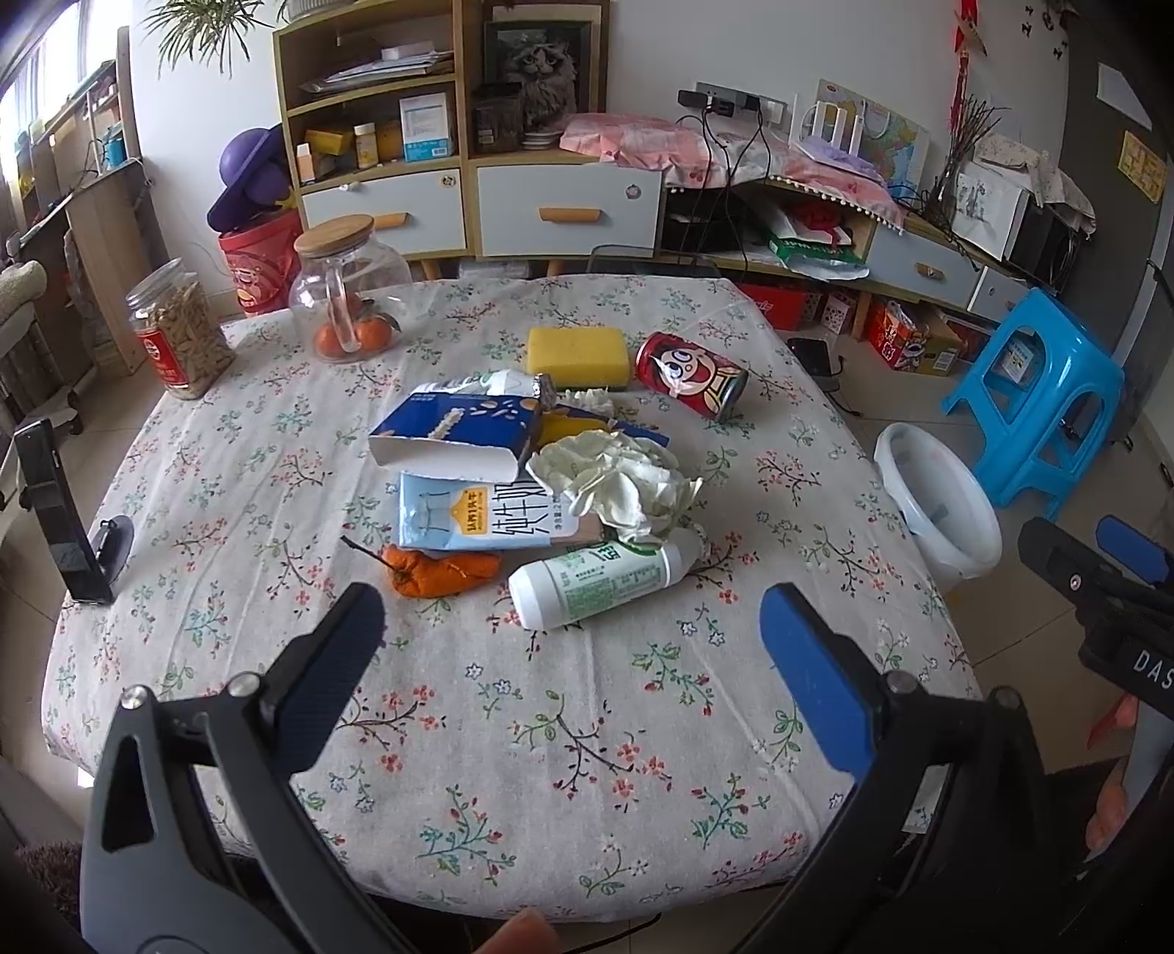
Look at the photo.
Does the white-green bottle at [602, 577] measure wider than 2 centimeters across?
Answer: Yes
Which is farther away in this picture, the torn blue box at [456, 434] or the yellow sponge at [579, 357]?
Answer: The yellow sponge
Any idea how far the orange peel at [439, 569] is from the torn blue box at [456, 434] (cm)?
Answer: Approximately 8.0 centimeters
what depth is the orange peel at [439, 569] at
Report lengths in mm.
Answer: Approximately 250 millimeters
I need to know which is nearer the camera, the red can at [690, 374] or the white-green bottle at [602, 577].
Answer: The white-green bottle
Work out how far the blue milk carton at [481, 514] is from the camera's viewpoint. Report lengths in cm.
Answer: Approximately 25.4 centimeters
